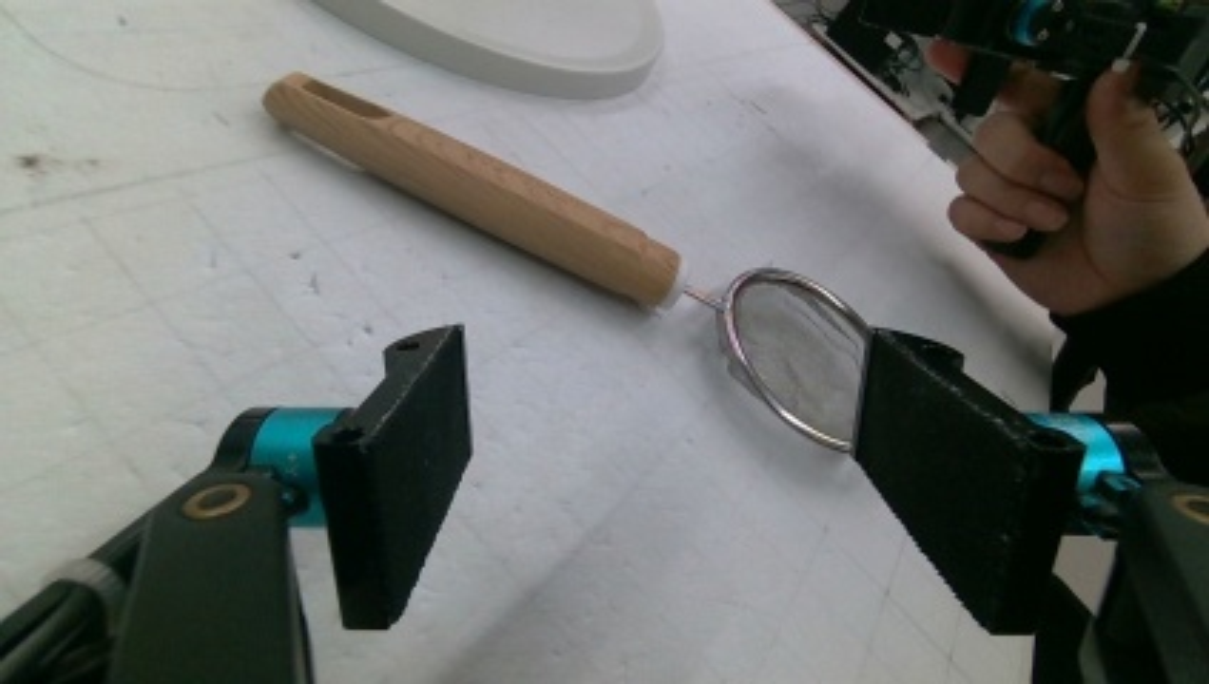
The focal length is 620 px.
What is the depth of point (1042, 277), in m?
0.303
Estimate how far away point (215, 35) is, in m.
0.177
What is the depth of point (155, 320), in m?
0.123
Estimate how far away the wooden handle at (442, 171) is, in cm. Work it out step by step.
Actual size ≈ 12.1 cm
Edges: (271, 89), (677, 284)
Size in pixels = √((677 - 271)² + (284 - 89)²) = 450 px
Depth = focal length · actual size / size in pixels = 620 · 12.1 / 450 = 16.7 cm
